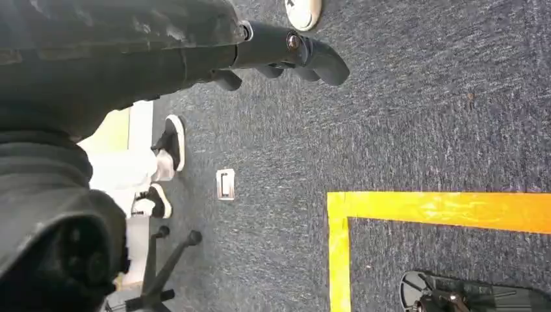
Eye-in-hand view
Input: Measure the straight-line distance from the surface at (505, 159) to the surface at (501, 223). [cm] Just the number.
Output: 10
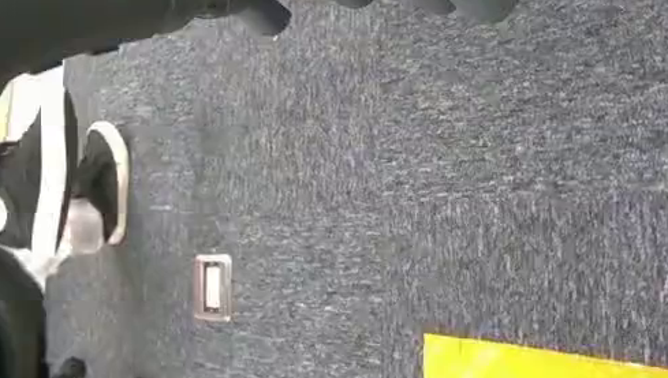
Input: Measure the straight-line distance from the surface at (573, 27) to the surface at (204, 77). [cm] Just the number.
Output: 73
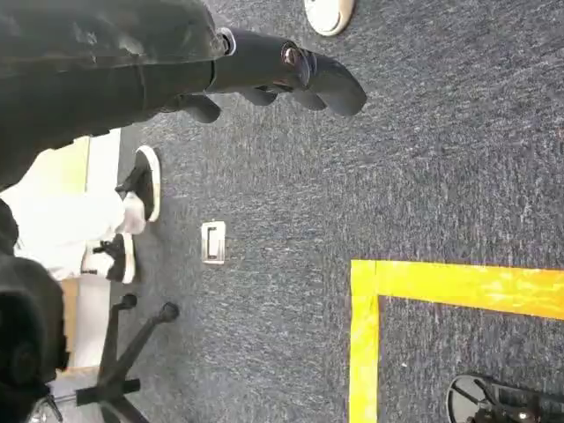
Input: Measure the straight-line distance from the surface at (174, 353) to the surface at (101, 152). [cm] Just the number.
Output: 95
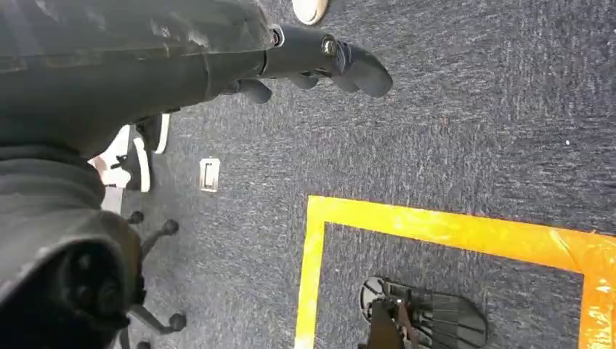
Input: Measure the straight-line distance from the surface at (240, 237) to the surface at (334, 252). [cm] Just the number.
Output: 36
